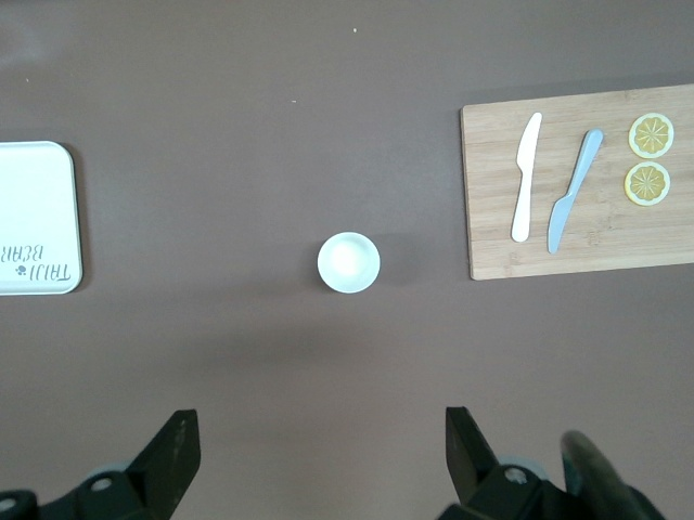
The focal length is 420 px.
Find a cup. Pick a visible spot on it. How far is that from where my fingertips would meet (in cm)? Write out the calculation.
Where the fingertips would meet: pixel (321, 414), depth ≈ 16.4 cm
Cup: pixel (348, 262), depth ≈ 57.1 cm
Forward = object depth − fingertip depth = 57.1 − 16.4 = 40.7 cm
Right of the fingertips ≈ 1.0 cm
Down from the fingertips ≈ -5.8 cm
Total distance = √(forward² + right² + down²) = √(40.7² + 1.0² + (-5.8)²) = 41.1 cm
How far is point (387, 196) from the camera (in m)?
0.594
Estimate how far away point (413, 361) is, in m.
0.613
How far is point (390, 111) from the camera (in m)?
0.582
